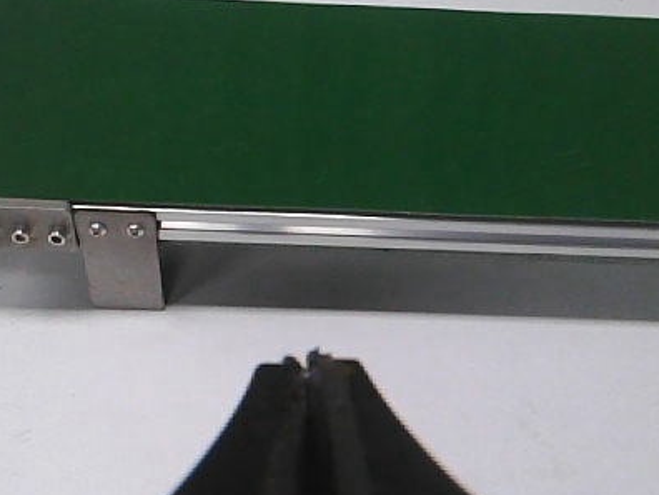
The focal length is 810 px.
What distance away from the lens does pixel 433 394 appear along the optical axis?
375mm

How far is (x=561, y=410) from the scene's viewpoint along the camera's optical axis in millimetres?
376

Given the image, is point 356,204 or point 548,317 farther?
point 548,317

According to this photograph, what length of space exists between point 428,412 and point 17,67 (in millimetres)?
251

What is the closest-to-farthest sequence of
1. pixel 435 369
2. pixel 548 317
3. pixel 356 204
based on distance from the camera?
pixel 356 204 → pixel 435 369 → pixel 548 317

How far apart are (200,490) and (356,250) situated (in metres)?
0.341

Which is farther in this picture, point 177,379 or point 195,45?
point 195,45

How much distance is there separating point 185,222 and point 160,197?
15 millimetres

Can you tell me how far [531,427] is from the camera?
1.210ft

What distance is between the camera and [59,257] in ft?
1.318

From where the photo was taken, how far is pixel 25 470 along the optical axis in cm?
33.4

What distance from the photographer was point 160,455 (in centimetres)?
34.4

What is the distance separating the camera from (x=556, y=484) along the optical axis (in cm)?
35.4

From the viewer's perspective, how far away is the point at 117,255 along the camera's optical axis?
0.355 metres

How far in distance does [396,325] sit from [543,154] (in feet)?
0.347

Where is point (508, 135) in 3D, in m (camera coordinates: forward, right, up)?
(0.385, 0.084, 0.052)

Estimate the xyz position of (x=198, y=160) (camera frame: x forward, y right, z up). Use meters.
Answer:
(0.357, -0.058, 0.038)

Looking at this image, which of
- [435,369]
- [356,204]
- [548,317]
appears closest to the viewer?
[356,204]

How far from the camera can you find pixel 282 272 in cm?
41.1

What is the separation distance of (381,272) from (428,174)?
71 millimetres

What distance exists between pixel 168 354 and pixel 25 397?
64mm

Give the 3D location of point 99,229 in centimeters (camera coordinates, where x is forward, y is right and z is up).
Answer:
(34.1, -9.7, 0.8)

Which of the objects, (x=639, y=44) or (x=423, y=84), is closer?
(x=423, y=84)
